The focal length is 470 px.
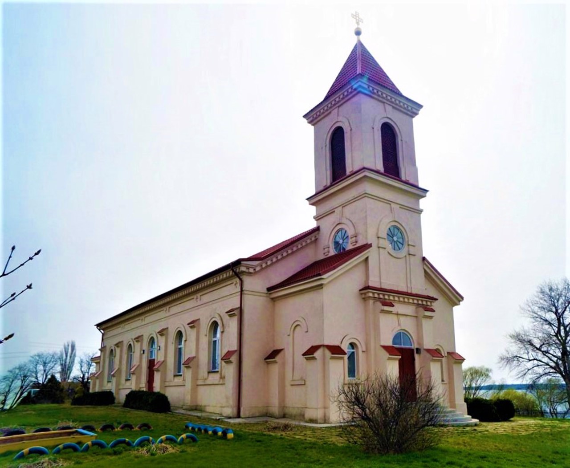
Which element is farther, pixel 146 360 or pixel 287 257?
pixel 146 360

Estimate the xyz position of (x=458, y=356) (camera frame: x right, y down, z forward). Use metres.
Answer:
(8.40, 5.95, 22.73)

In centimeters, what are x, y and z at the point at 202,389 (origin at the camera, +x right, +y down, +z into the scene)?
(-419, 790, 2378)

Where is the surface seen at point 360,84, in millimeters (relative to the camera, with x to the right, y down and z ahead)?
(3756, -7446, 23359)

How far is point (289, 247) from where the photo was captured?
2306 centimetres

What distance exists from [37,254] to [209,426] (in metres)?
13.8

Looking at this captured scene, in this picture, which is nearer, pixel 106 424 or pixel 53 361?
pixel 106 424

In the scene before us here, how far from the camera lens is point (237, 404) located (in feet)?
66.5

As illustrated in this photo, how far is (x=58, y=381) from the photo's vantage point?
45781 mm

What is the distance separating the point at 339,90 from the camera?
24.3 m

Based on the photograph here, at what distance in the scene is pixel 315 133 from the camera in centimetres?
2605

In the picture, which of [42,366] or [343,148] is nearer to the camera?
[42,366]

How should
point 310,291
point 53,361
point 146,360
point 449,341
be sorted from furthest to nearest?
point 53,361 > point 146,360 > point 449,341 > point 310,291

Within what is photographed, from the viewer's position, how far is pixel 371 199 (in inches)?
862

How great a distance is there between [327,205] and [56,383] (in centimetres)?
3428

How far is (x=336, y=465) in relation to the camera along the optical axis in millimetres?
10250

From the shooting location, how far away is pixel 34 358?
5648 mm

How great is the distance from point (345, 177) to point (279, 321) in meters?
7.49

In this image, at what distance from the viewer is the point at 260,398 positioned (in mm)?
20672

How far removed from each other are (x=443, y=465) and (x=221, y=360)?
13.8m

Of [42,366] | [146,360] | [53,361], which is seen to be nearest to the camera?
[42,366]

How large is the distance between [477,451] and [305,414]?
296 inches

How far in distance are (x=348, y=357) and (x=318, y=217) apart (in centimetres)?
804
